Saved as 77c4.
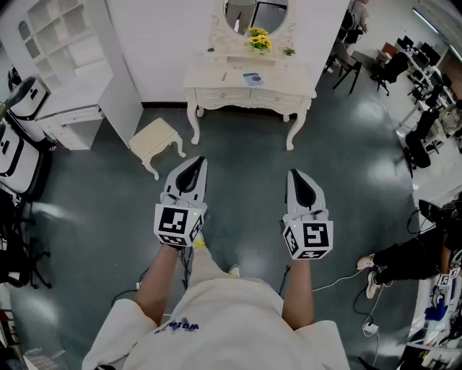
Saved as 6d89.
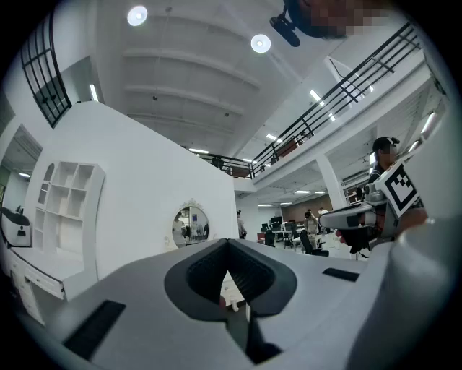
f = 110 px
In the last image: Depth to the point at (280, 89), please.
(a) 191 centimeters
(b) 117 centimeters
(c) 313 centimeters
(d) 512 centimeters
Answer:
(c)
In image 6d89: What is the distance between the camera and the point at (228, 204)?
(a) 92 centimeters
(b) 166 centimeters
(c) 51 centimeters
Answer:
(b)
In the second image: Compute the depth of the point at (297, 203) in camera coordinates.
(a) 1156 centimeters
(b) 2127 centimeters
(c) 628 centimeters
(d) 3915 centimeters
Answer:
(c)
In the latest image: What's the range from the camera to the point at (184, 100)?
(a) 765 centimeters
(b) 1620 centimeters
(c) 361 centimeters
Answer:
(c)
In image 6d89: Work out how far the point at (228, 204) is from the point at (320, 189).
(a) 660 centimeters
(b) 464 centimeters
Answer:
(a)
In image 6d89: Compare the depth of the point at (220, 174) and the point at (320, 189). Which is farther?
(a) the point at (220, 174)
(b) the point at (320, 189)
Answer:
(b)
